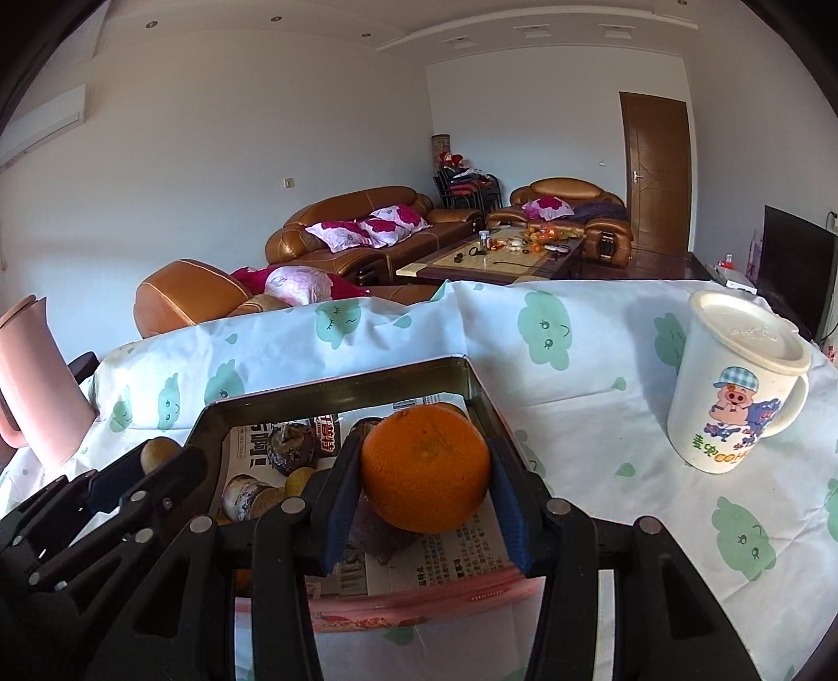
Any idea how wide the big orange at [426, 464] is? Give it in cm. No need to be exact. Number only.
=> 4
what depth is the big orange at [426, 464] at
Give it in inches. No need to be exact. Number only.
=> 4
